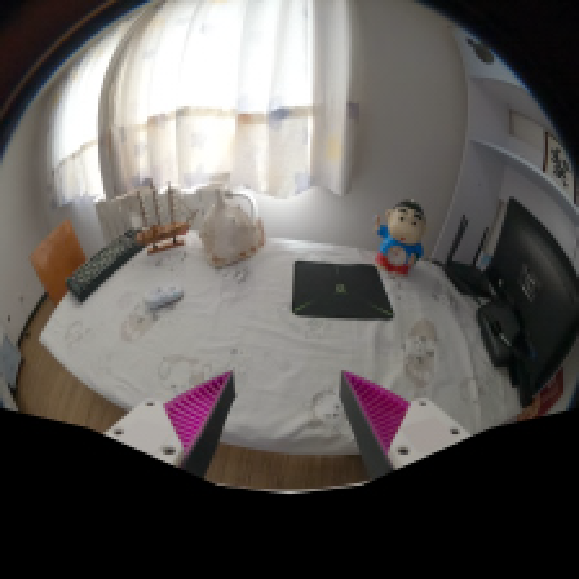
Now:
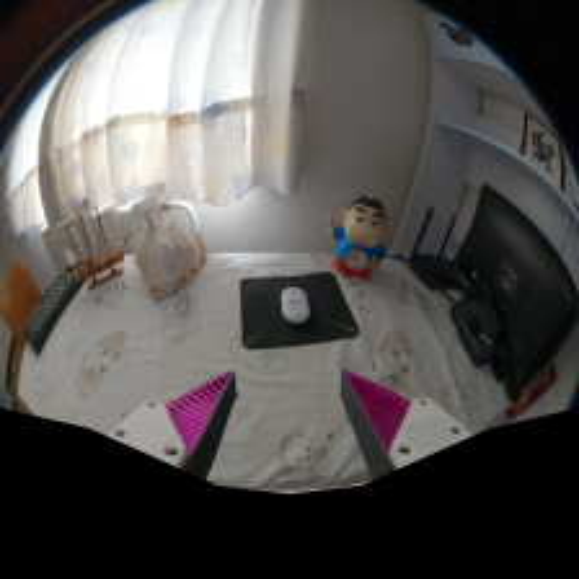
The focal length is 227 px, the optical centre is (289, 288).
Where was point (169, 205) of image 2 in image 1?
[232, 193]
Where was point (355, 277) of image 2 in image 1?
[395, 272]
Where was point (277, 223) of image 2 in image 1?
[329, 221]
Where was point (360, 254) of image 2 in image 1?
[400, 251]
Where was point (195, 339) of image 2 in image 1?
[249, 302]
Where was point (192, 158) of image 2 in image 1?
[258, 154]
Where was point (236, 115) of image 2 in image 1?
[299, 120]
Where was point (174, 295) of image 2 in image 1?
[233, 266]
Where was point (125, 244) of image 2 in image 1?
[191, 218]
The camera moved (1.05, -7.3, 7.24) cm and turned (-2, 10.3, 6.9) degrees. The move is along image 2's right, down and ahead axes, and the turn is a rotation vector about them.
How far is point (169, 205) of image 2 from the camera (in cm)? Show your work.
Same point in image 1: (232, 193)
Lens distortion: too large to triangulate
Depth by eye ≈ 68.5 cm
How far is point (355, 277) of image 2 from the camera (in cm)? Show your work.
Same point in image 1: (395, 272)
Lens distortion: too large to triangulate
Depth by eye ≈ 61.2 cm
